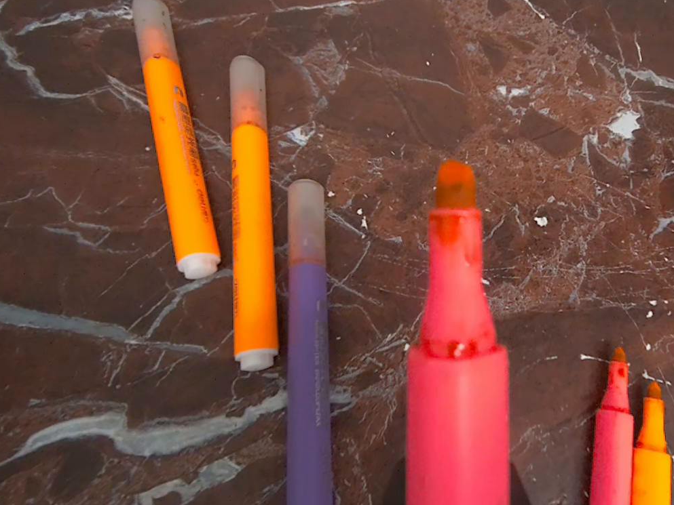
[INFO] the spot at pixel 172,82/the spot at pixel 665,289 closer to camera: spot at pixel 665,289
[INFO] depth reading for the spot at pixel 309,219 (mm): 204
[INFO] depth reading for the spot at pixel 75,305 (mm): 214
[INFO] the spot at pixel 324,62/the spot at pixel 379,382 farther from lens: spot at pixel 324,62
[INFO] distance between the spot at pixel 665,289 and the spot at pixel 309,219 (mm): 170
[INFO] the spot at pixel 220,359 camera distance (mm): 201
